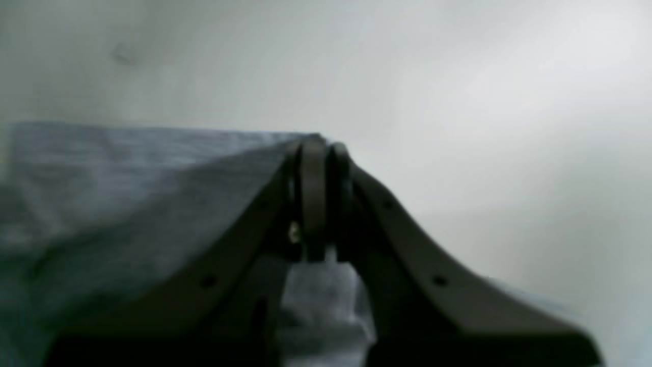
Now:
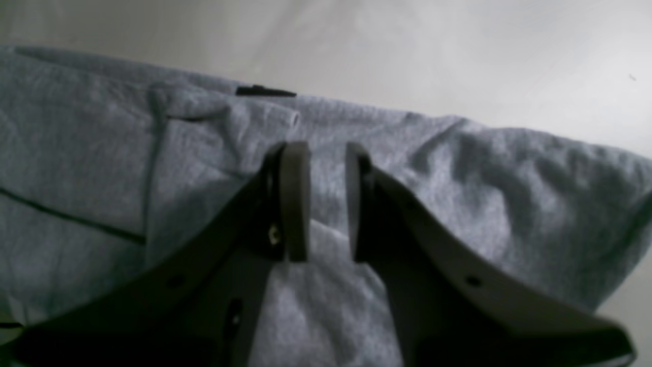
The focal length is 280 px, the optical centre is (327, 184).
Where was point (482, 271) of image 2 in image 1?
on the gripper
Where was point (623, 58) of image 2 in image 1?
[528, 165]
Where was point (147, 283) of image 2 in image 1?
on the gripper
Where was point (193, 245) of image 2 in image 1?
on the gripper
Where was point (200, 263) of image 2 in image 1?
on the gripper
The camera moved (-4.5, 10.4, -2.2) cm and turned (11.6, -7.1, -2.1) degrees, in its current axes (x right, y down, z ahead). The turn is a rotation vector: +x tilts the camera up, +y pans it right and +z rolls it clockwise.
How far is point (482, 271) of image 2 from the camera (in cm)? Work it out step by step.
Same point in image 1: it moves with the camera, so can't triangulate
Depth ≈ 5.8 cm
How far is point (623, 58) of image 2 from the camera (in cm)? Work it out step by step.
Same point in image 1: (528, 165)
Lens distortion: too large to triangulate
Depth ≈ 17.0 cm
